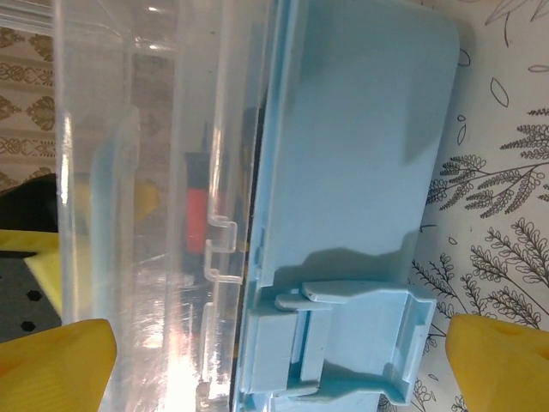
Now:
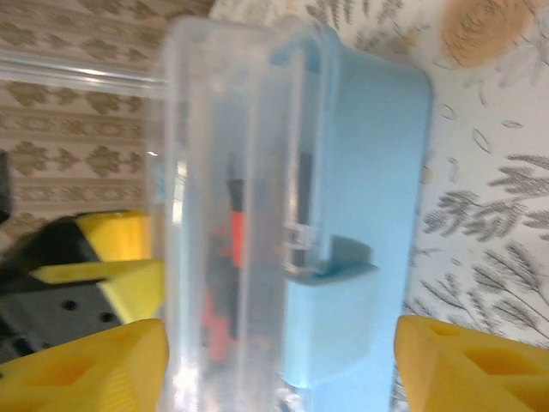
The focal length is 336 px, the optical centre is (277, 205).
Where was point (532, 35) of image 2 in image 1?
out of view
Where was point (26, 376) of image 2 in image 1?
on the gripper
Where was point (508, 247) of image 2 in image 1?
[515, 226]
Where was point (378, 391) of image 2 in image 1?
hidden
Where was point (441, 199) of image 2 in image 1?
[444, 166]
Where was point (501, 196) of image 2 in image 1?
[514, 162]
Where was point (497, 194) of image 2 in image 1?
[510, 159]
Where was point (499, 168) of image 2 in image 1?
[517, 127]
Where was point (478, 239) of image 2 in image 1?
[481, 214]
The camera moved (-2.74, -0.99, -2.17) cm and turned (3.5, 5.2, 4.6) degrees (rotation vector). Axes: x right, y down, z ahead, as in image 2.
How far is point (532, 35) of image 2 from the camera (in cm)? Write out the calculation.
In image 1: out of view, so can't triangulate
Estimated depth ≈ 13.4 cm
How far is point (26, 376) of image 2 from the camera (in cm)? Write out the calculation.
In image 1: it moves with the camera, so can't triangulate
Estimated depth ≈ 6.2 cm
